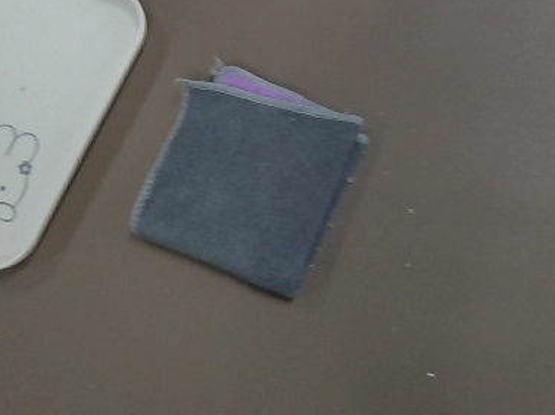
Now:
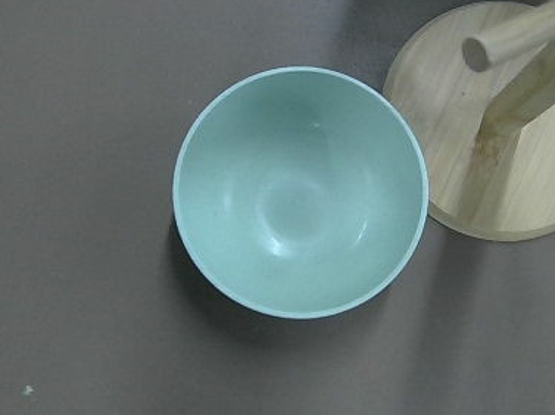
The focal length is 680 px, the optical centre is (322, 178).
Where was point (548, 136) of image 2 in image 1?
out of view
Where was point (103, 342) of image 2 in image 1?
out of view
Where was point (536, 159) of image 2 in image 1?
out of view
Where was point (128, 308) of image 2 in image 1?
out of view
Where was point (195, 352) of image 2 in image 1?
out of view
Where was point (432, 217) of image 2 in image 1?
out of view
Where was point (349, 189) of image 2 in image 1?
out of view
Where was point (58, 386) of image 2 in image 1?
out of view
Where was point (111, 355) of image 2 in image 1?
out of view
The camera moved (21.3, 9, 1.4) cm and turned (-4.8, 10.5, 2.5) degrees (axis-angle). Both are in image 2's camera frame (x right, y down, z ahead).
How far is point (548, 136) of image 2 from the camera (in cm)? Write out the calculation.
In image 1: out of view, so can't triangulate
Estimated depth ≈ 41.7 cm
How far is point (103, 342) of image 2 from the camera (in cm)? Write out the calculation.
In image 1: out of view, so can't triangulate
Estimated depth ≈ 39.8 cm
